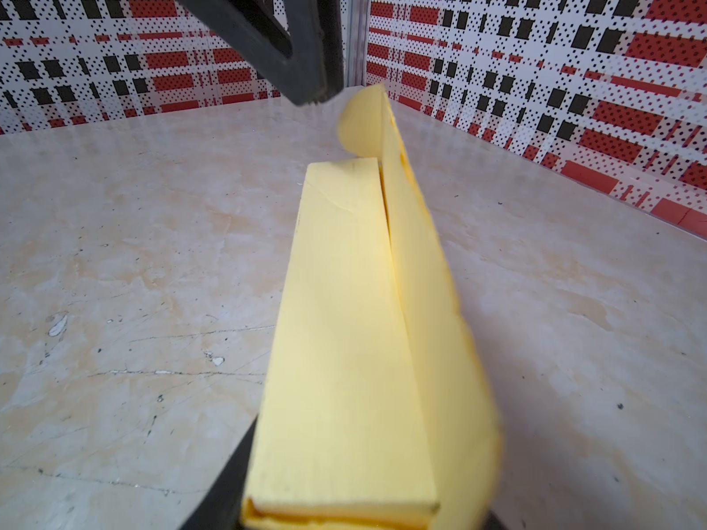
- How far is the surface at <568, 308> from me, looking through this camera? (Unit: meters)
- 0.245 meters
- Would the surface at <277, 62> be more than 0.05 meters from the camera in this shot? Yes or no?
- yes
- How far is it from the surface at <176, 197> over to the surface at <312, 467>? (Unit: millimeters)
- 332 millimeters
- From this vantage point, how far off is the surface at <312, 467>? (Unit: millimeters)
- 63 millimeters
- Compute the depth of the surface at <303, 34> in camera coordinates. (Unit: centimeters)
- 10.7 centimeters
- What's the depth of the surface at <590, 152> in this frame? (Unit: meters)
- 0.435 meters
